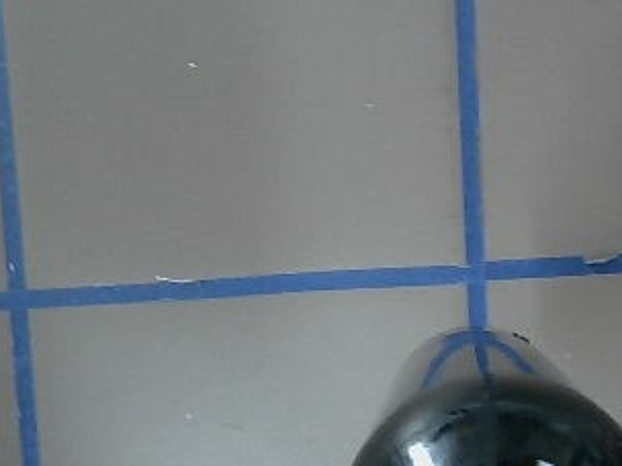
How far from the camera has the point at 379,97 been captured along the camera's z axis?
0.484 metres

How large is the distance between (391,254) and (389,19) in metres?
0.117

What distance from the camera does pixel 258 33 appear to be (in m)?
0.498

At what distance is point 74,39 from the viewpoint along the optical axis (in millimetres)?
519

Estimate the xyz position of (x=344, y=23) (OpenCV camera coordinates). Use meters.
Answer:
(0.018, -0.105, 0.488)

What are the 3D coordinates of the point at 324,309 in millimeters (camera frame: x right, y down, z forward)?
(7, 39, 490)

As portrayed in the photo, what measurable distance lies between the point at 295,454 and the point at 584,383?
0.507ft

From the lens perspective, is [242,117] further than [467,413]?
Yes

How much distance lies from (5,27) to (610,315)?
344 mm

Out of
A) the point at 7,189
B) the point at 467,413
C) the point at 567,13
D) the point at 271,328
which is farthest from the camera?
the point at 7,189

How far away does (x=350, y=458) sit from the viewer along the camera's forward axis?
487mm

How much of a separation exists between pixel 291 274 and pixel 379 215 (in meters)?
0.055

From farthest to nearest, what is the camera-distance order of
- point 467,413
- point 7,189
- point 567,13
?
point 7,189 → point 567,13 → point 467,413

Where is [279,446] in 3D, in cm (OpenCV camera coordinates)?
(-1.7, 11.2, 49.6)

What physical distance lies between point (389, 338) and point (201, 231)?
0.112m

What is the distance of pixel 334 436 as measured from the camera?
489 mm

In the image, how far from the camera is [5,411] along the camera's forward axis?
0.529m

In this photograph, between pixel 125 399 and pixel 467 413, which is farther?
pixel 125 399

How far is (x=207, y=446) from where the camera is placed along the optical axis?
504mm

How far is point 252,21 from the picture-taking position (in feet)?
1.635

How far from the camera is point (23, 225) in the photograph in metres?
0.526

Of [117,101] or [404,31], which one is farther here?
[117,101]

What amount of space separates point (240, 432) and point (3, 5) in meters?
0.252
